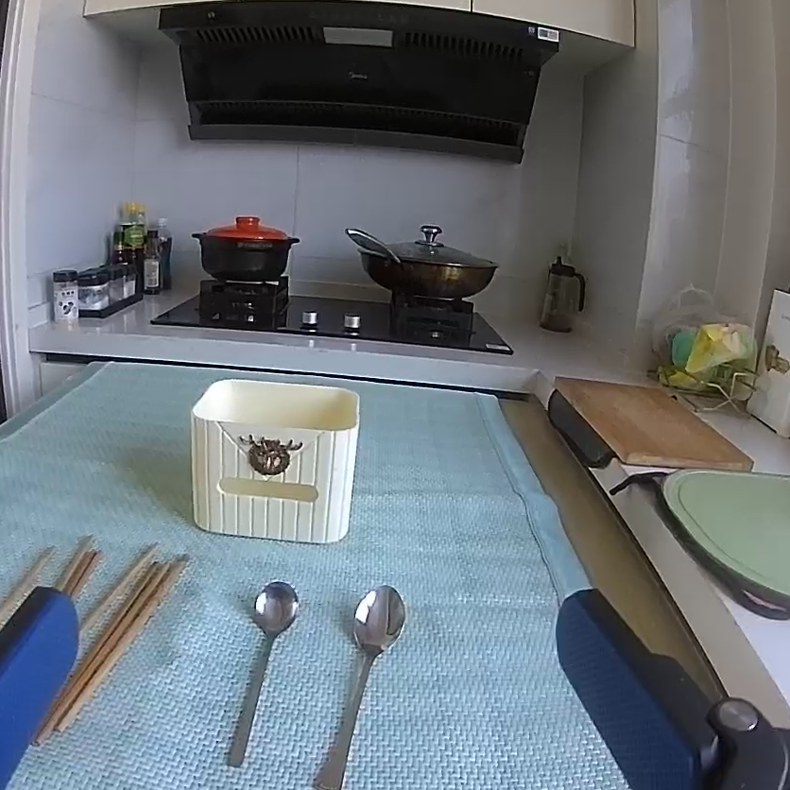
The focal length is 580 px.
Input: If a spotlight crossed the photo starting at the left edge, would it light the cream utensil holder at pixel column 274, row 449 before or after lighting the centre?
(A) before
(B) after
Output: (A)
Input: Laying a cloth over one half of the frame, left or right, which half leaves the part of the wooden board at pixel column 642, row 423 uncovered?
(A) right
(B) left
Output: (B)
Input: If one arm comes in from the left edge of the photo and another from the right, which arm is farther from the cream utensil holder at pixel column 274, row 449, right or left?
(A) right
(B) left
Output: (A)
